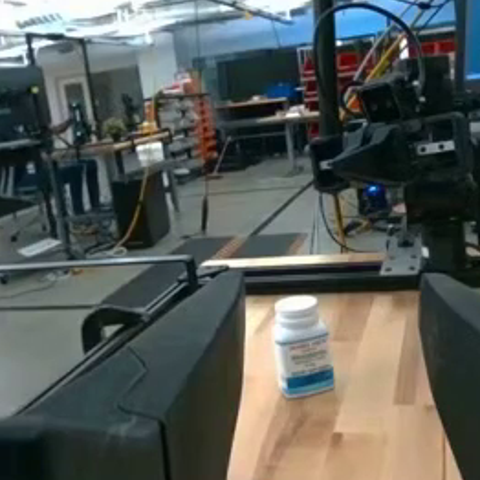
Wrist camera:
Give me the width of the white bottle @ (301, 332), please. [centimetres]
4.6
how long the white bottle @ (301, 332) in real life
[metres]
0.081
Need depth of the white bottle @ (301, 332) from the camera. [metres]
0.503
